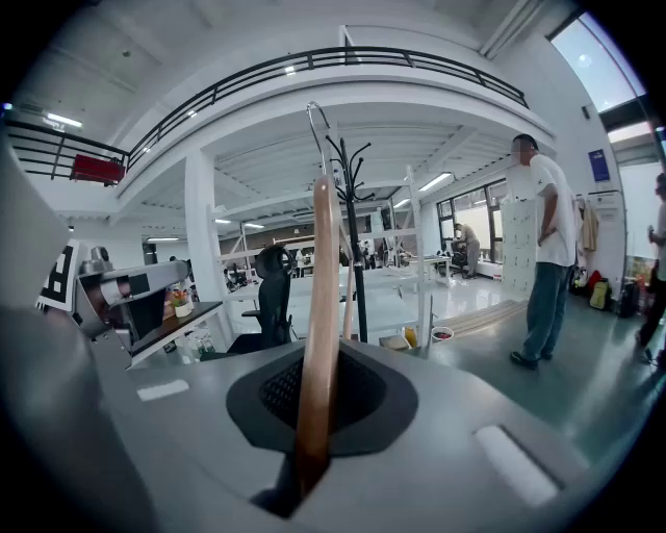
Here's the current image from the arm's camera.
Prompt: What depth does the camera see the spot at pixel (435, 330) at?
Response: Around 1.57 m.

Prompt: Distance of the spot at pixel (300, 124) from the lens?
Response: Around 1.24 m.

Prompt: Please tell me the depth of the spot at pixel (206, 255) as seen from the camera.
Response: Around 1.33 m.

